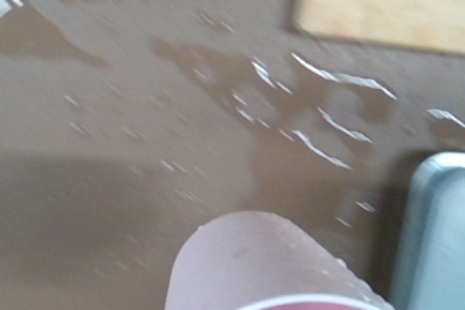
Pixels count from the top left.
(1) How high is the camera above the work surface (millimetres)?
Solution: roughly 303 millimeters
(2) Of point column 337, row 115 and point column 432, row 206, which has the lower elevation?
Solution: point column 337, row 115
